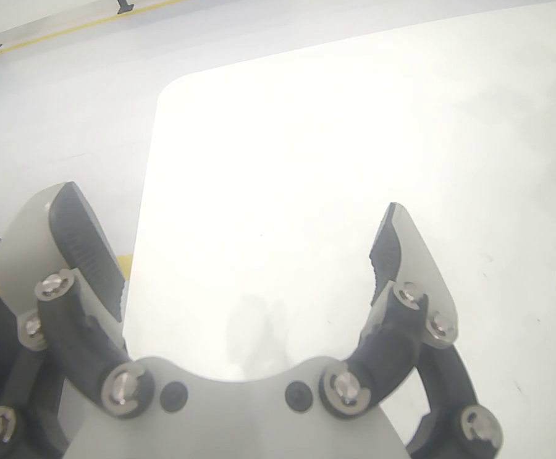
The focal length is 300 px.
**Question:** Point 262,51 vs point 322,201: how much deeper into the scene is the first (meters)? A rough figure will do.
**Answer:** 1.4

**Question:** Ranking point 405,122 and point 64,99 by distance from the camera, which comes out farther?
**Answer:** point 64,99

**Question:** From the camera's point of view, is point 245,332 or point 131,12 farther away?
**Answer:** point 131,12

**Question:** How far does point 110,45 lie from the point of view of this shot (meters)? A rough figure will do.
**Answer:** 2.0

